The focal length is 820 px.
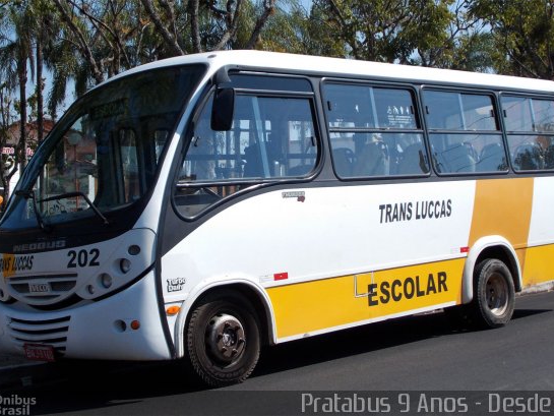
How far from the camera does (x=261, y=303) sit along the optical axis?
7491mm

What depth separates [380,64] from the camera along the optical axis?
29.7 feet

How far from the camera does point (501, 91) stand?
34.6 feet

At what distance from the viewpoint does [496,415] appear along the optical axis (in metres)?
6.17

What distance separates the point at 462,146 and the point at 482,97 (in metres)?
0.91

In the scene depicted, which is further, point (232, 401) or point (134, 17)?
point (134, 17)

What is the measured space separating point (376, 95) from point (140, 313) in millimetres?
3765

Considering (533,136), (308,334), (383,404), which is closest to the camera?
(383,404)

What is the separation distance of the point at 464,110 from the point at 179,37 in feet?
35.1

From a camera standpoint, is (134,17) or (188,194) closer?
(188,194)

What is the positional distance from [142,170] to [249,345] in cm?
184

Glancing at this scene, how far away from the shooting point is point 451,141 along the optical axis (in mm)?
9662

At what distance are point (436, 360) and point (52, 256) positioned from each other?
3.85 meters

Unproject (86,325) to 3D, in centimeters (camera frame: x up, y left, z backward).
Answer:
(-96, 154, -670)

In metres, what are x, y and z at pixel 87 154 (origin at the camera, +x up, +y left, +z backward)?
(0.50, 1.75, -7.62)

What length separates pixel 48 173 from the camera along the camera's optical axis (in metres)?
7.71

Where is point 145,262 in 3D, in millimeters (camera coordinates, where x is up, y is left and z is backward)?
(-441, 1054, -6624)

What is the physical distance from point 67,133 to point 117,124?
0.68 m

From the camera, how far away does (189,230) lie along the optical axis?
22.7 ft

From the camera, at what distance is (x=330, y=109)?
834cm

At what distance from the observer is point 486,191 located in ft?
32.4

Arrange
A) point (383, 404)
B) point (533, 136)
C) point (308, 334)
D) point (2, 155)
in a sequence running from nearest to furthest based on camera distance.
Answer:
1. point (383, 404)
2. point (308, 334)
3. point (533, 136)
4. point (2, 155)
